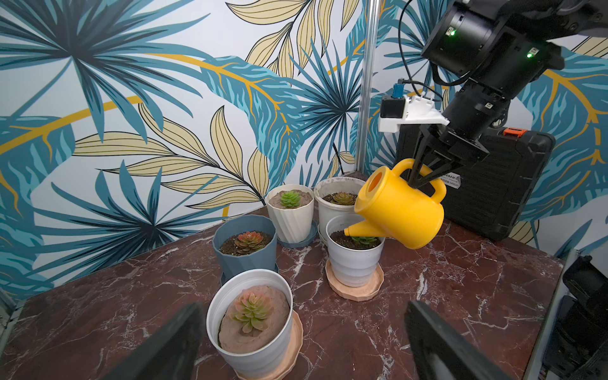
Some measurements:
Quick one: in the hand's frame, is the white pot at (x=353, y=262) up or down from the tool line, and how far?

Down by 0.235 meters

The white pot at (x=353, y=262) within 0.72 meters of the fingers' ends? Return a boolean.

True

